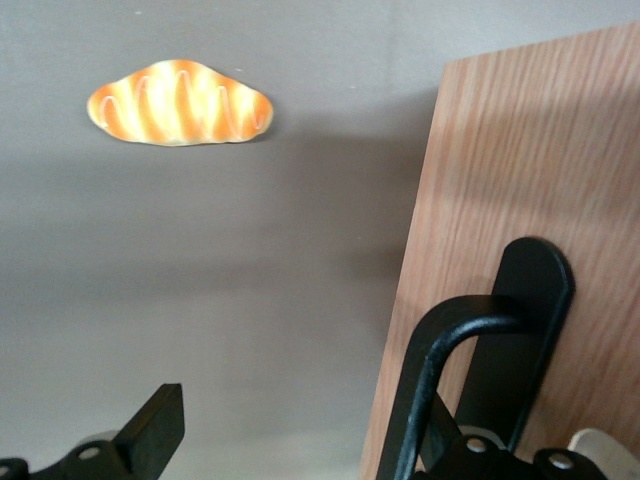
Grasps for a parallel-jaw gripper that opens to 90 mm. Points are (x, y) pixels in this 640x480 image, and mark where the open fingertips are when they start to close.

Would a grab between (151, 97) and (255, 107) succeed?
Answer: No

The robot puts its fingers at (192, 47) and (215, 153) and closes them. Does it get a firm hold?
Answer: Yes

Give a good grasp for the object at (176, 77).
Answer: [[177, 45], [193, 157]]

